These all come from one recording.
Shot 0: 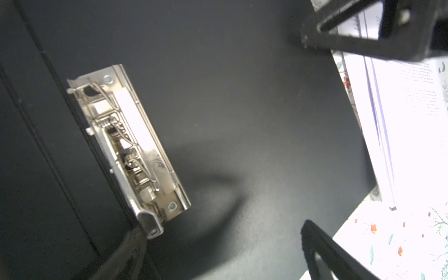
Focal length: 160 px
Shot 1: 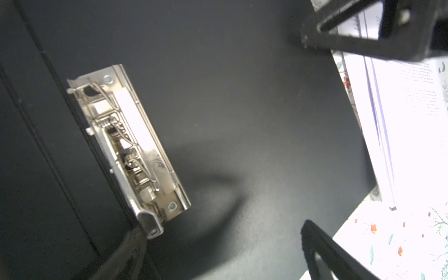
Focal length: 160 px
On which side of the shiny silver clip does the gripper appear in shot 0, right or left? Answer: right
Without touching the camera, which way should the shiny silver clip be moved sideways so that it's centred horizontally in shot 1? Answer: right
